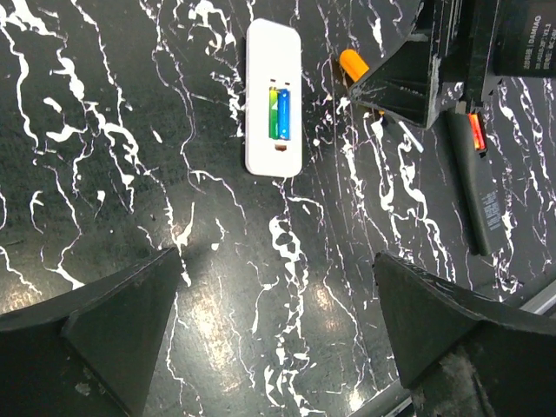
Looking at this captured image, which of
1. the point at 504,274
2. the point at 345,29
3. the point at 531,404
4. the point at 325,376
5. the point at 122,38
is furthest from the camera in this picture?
the point at 504,274

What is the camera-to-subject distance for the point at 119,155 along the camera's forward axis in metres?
0.244

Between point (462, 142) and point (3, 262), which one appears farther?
point (462, 142)

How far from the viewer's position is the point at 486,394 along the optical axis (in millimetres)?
70

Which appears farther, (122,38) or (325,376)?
(325,376)

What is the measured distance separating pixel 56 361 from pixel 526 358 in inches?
3.49

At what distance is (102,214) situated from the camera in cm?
23.6

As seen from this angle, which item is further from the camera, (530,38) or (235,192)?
(235,192)

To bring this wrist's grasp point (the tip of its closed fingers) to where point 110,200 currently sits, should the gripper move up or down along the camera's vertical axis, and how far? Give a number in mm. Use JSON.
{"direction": "up", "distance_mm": 27}

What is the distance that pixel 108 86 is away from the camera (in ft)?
0.797

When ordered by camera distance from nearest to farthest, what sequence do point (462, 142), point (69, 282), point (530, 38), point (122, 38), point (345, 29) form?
point (530, 38) → point (69, 282) → point (122, 38) → point (345, 29) → point (462, 142)

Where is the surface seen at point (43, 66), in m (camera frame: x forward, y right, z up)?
(0.226, -0.159, 0.098)

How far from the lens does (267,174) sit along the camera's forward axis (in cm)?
28.1

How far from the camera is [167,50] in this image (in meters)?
0.263

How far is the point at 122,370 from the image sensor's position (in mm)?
97

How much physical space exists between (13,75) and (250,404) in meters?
0.295

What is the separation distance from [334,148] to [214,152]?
0.396 ft

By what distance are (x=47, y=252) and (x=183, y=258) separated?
89 millimetres

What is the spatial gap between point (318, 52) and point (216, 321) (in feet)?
0.869

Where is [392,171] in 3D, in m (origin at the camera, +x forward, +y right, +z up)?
(0.362, 0.121, 0.043)

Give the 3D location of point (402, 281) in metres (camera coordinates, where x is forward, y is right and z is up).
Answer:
(0.115, 0.042, -0.024)

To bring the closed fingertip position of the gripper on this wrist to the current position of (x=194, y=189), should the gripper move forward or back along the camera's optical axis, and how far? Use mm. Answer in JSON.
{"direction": "forward", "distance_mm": 117}

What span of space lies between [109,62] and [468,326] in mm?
272

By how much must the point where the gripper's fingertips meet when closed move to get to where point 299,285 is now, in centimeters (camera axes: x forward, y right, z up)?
(15.4, 2.0, -4.6)

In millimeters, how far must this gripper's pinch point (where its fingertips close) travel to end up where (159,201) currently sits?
139

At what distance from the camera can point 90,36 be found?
9.44 inches

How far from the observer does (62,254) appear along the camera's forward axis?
224 millimetres
